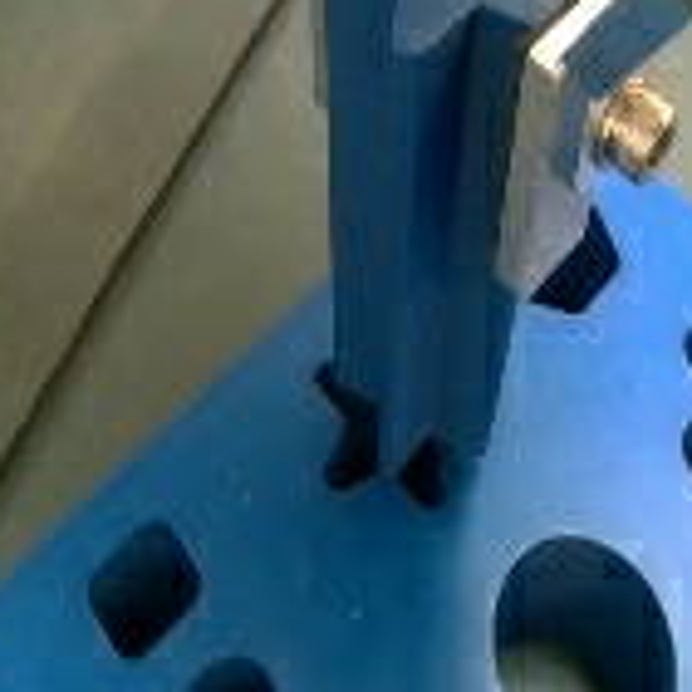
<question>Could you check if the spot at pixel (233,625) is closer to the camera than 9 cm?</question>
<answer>No.</answer>
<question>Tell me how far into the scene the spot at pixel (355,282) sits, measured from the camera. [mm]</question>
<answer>156 mm.</answer>
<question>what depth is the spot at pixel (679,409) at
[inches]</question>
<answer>8.2 in.</answer>
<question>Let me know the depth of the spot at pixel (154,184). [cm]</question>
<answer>31.6 cm.</answer>
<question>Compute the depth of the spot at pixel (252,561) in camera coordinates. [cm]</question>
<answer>19.2 cm.</answer>
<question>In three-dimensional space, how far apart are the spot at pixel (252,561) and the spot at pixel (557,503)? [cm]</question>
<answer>7.8 cm.</answer>
